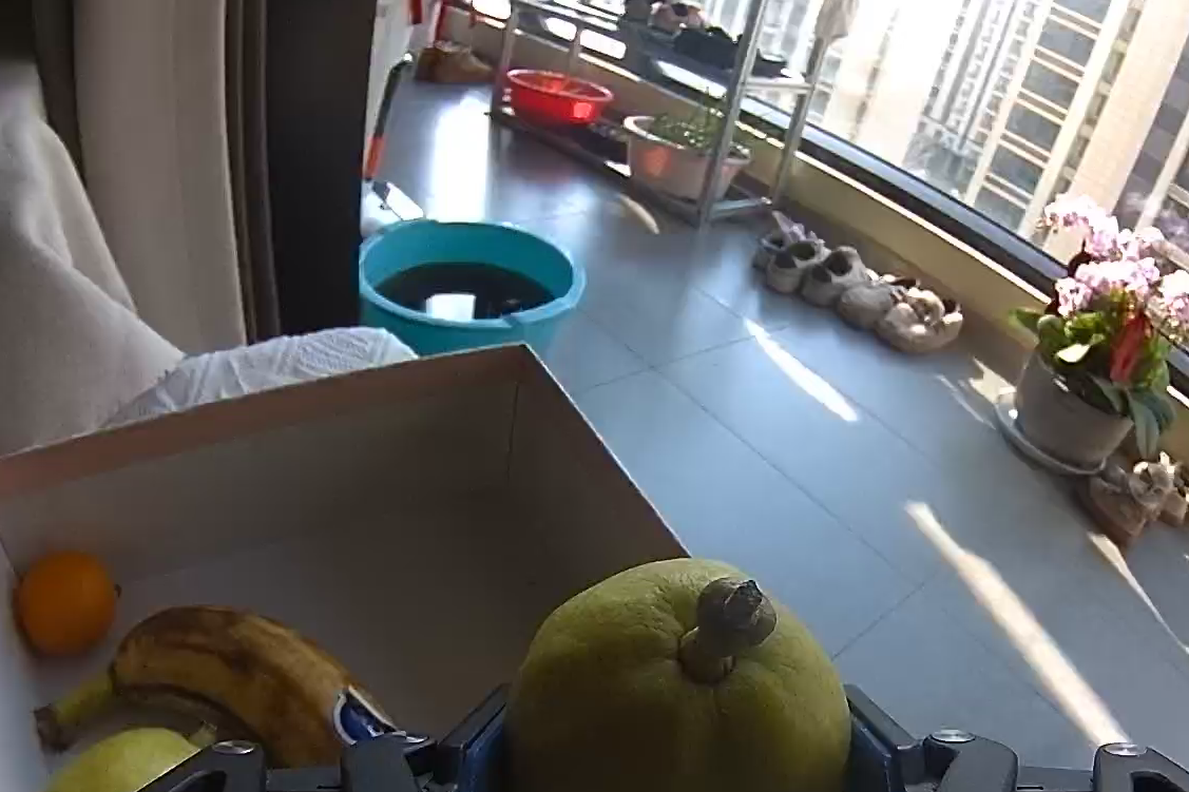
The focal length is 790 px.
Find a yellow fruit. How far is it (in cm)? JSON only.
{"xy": [104, 778], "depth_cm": 13.1}
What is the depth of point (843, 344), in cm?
159.1
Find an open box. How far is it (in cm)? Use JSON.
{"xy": [271, 457], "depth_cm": 22.6}
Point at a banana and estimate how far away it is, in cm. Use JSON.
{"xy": [234, 673], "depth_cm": 18.2}
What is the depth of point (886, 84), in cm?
180.3
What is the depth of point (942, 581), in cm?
114.1
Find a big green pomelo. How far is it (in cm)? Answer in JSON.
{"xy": [677, 741], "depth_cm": 9.8}
